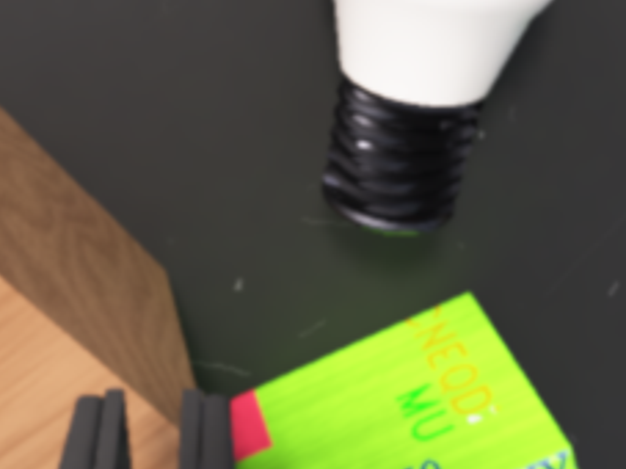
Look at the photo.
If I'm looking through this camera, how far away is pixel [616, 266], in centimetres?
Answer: 25 centimetres.
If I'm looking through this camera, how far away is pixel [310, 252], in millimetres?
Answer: 229 millimetres.
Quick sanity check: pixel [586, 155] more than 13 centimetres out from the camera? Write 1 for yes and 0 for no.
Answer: 1
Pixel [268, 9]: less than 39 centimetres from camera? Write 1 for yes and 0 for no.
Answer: 1
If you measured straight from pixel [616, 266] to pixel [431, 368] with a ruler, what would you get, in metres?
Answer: 0.06 metres.
